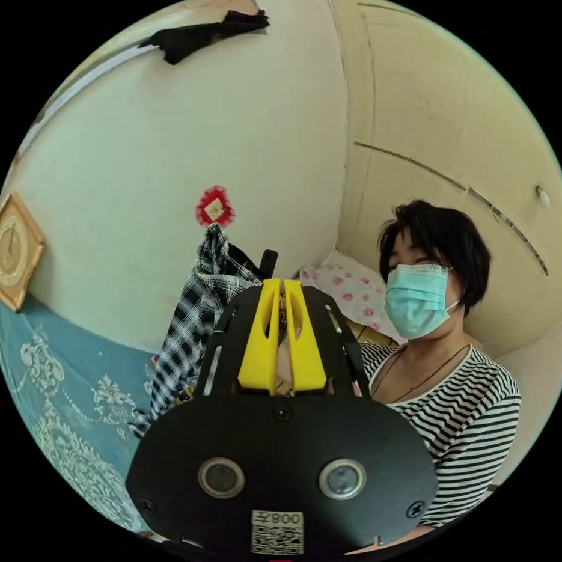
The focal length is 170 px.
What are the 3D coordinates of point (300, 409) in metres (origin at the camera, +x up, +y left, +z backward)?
(-0.043, -0.007, -0.047)

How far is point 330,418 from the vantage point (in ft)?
0.144

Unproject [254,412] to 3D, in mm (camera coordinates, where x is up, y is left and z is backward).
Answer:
(-44, 9, -46)

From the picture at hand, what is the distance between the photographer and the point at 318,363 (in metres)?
0.068

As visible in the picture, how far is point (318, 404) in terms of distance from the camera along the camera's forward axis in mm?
48

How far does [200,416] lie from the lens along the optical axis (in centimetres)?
4.3

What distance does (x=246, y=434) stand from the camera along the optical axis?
1.56 inches

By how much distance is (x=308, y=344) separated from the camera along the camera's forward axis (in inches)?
2.97

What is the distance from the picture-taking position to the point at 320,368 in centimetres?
6.6

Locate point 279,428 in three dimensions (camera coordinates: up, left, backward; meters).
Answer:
(-0.047, 0.001, -0.042)

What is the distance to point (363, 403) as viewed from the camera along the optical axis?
0.154 ft

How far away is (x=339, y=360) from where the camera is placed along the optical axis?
68 mm
